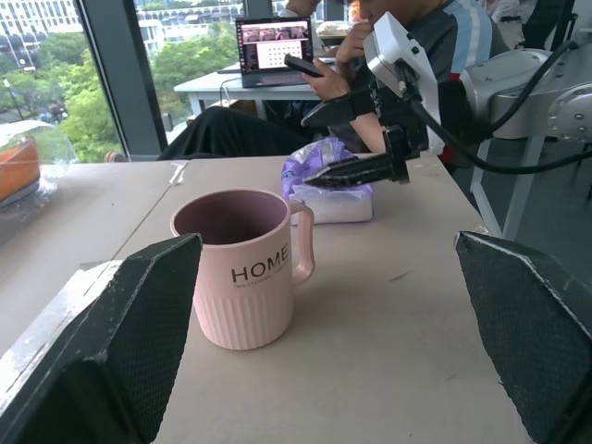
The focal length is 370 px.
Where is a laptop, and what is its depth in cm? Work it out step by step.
Position in the image: (265, 39)
Opposite edges: (240, 53), (312, 49)
Size in the image = √((312 - 240)² + (53 - 49)²) = 72 px
Actual size ≈ 20.8 cm
Depth = focal length × actual size / size in the image = 370 × 20.8 / 72 = 106.9 cm
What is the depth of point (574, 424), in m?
0.063
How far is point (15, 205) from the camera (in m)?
0.477
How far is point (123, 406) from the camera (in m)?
0.061
